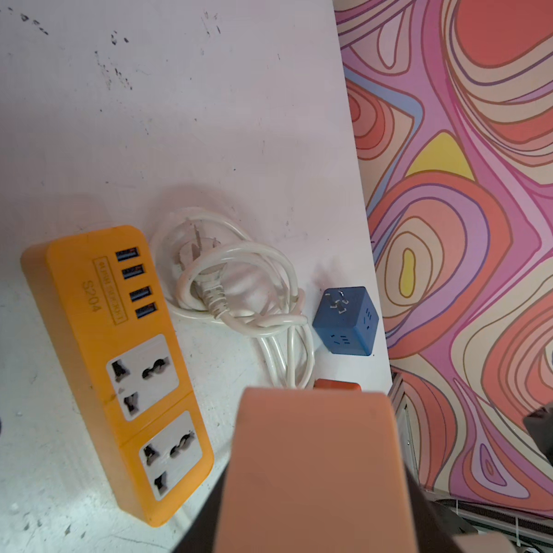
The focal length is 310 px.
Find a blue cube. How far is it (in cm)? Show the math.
Pixel: (346, 321)
Opposite edges: (343, 354), (348, 287)
Apparent span = sqrt((348 - 343)^2 + (354 - 287)^2) = 67 px
True span ≈ 8.2 cm
Depth = focal length * true span / apparent span = 310 * 8.2 / 67 = 37.9 cm
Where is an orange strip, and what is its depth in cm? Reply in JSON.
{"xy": [121, 369], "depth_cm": 16.7}
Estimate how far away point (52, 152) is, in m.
0.171
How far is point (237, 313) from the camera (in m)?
0.262
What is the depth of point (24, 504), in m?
0.150
